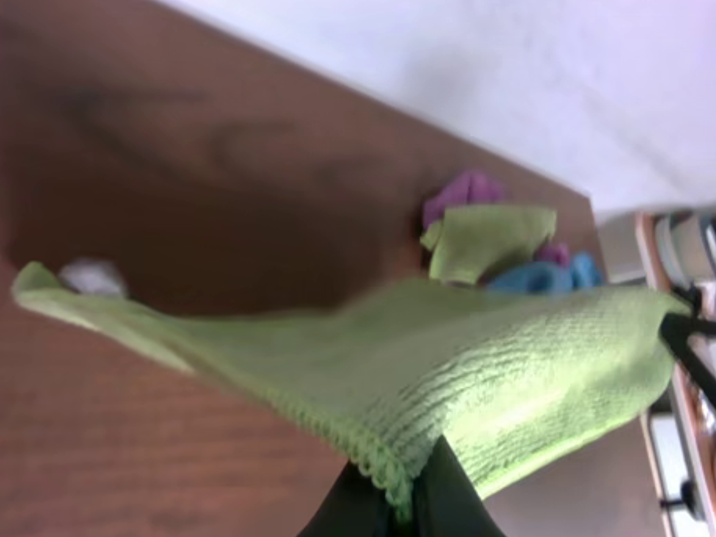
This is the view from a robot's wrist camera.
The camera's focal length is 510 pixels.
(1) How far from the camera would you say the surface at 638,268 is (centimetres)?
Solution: Its depth is about 121.3 centimetres.
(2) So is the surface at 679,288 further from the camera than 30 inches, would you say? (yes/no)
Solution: yes
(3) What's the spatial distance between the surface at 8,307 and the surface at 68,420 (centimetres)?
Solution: About 6.4 centimetres apart.
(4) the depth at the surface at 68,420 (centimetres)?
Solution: The depth is 27.1 centimetres.
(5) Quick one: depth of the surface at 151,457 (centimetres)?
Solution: 29.5 centimetres from the camera.
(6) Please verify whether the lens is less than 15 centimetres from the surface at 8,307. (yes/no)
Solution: no
